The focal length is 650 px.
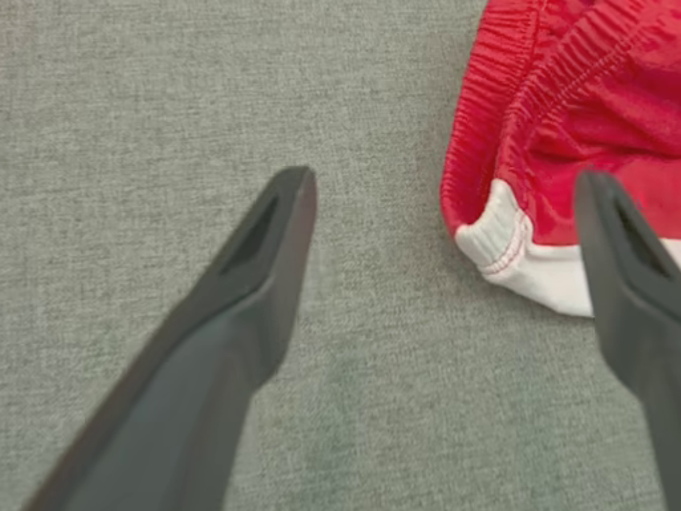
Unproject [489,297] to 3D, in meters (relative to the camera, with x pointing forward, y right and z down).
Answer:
(0.189, 0.043, 0.012)

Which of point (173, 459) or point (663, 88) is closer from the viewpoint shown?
point (173, 459)

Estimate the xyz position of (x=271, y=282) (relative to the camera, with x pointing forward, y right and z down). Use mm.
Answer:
(85, -8, 3)

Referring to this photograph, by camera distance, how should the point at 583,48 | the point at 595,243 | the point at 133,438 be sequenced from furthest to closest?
the point at 583,48 > the point at 595,243 > the point at 133,438

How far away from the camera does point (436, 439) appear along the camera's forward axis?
0.588ft

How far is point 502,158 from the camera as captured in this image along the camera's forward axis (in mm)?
169

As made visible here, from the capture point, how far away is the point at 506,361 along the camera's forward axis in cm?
18.4

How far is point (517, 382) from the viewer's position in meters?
0.183

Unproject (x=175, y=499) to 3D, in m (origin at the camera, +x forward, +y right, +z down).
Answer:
(0.068, -0.015, 0.023)

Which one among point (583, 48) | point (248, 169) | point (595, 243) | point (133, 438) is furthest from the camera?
point (248, 169)

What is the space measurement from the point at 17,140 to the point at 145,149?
3.6 centimetres

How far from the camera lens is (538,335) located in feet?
0.611

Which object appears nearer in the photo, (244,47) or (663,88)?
(663,88)

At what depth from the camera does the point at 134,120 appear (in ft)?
0.658

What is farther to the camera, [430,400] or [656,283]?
[430,400]

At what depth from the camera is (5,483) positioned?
0.567 ft

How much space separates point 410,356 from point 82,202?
0.102 m

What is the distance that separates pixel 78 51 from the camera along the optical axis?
20.8 centimetres

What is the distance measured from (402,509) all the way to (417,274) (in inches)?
2.40

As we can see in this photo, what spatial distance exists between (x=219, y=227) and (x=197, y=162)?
0.072 ft

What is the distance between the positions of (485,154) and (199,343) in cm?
12.0

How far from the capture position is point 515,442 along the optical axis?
7.06 inches
